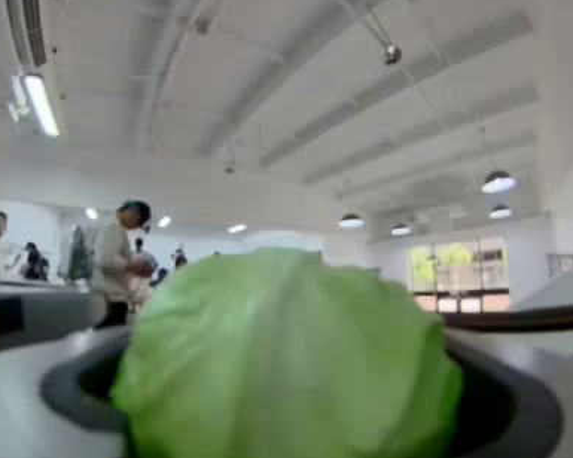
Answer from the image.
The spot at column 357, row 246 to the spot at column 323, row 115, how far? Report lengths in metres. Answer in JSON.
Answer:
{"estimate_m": 4.672}
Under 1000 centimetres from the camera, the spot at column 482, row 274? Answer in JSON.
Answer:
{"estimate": true}
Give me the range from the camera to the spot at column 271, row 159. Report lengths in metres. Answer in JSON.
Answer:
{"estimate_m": 4.999}
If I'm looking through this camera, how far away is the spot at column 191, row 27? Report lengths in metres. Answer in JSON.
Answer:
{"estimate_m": 1.509}
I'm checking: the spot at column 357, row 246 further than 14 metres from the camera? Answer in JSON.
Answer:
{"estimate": false}
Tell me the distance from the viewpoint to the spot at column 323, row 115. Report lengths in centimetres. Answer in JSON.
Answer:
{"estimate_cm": 370.8}
